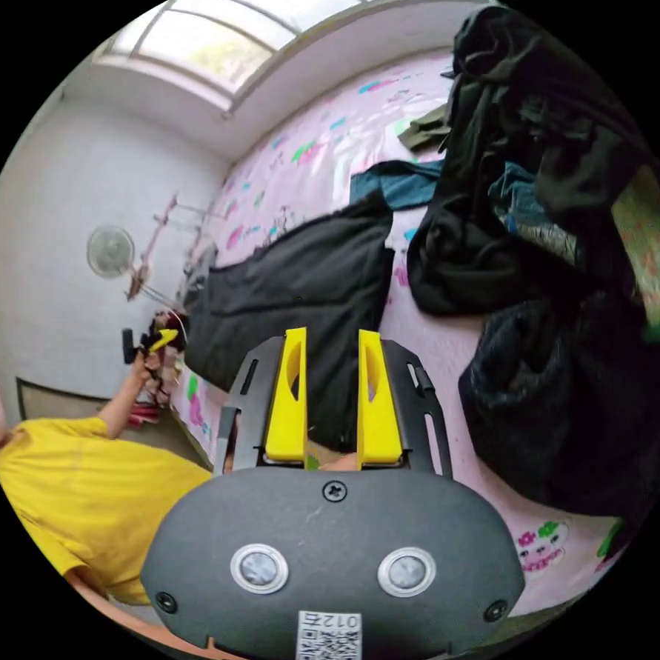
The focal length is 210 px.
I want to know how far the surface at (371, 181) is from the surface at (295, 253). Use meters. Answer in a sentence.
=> The direct distance between the surface at (371, 181) and the surface at (295, 253) works out to 0.282 m.
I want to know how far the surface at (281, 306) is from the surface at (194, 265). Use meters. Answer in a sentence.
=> The direct distance between the surface at (281, 306) and the surface at (194, 265) works out to 1.077 m.
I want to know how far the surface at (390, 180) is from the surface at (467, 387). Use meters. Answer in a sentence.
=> The direct distance between the surface at (390, 180) and the surface at (467, 387) works out to 0.459 m.
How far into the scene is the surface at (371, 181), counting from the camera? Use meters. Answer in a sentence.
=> Relative to the camera, the surface at (371, 181) sits at a depth of 0.431 m.
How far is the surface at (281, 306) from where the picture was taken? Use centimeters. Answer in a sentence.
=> The surface at (281, 306) appears at a camera distance of 35.6 cm.
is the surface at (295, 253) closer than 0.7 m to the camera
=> yes
